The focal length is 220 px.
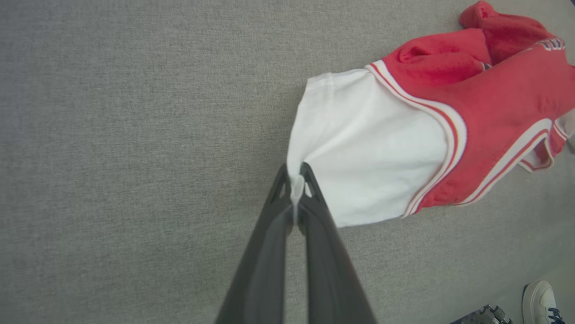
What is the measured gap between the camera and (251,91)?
0.171 metres

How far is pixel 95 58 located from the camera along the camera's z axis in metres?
0.148

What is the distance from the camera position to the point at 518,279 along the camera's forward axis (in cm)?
23.6

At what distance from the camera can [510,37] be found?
227 millimetres

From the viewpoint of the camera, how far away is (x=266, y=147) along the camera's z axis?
0.168 m

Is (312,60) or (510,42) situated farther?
(510,42)

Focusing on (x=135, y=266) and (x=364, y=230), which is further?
(x=364, y=230)

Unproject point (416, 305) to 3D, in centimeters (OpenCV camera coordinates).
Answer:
(12.0, 13.9, 19.5)

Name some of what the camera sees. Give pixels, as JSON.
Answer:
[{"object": "white shoe", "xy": [541, 299]}]

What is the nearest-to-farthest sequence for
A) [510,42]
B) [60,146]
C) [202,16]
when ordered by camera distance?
1. [60,146]
2. [202,16]
3. [510,42]

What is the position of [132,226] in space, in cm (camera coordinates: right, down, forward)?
(-10.1, 4.8, 14.1)

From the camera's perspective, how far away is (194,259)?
0.149 m

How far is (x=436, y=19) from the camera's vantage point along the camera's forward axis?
0.781 feet

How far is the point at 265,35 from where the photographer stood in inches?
7.11

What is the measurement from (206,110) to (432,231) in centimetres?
22.5

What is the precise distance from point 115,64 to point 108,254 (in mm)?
129

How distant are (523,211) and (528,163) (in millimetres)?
57

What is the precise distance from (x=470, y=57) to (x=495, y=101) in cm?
6.0
